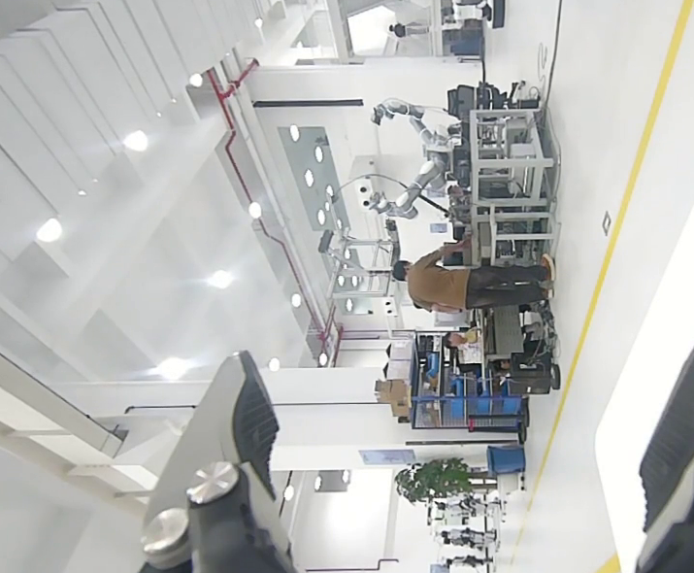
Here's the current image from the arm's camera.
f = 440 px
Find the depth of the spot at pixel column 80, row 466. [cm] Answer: 508
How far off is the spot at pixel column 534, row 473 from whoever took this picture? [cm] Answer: 446
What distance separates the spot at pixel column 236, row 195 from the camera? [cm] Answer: 670
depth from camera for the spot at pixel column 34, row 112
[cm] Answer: 370
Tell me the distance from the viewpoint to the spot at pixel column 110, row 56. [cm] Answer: 425
